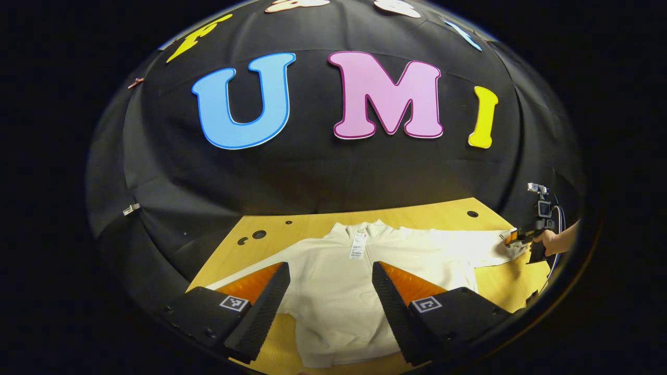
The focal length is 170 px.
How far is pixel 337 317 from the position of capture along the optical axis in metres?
0.242

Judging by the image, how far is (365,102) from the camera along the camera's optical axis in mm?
373

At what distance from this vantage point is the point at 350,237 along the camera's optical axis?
0.493 metres

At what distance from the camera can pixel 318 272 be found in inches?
14.63

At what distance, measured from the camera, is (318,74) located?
33.5cm

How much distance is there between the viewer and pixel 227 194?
1.811 ft

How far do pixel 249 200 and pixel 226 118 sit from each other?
0.352 metres

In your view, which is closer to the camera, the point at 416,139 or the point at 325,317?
the point at 325,317

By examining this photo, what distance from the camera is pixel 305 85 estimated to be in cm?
35.2

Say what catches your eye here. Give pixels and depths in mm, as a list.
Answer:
- white garment (338, 291): 311 mm
- counter (307, 224): 589 mm

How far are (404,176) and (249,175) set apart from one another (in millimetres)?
521

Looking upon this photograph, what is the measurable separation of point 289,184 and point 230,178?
0.733ft

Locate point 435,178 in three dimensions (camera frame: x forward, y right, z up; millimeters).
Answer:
(536, 379, 56)

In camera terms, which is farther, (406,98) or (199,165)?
(199,165)

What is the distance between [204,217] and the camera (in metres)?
0.559

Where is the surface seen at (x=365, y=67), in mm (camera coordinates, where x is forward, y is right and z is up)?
(317, 84, 373)

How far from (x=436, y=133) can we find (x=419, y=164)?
0.137 metres
